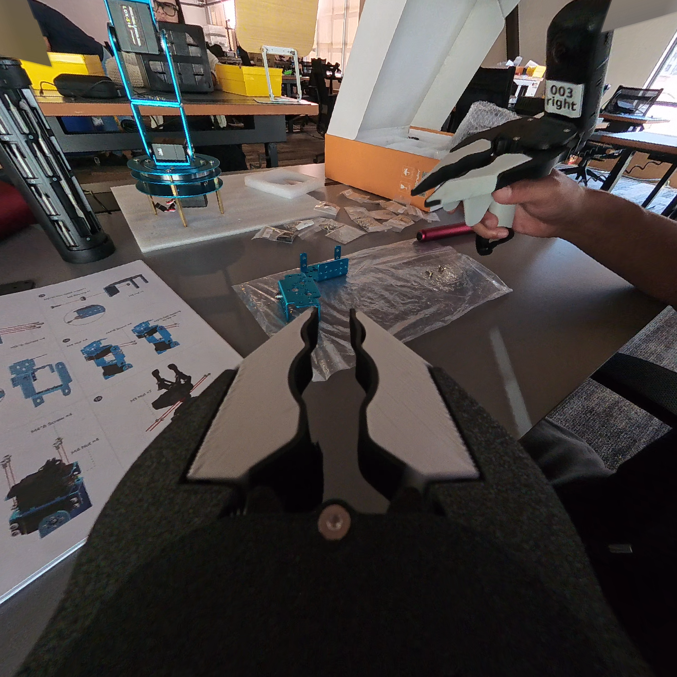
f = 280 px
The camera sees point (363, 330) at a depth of 11.8 cm.
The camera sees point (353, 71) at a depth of 51.4 cm.
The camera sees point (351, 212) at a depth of 51.3 cm.
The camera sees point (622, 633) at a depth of 4.3 cm.
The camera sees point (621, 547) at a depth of 19.4 cm.
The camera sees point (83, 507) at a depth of 16.2 cm.
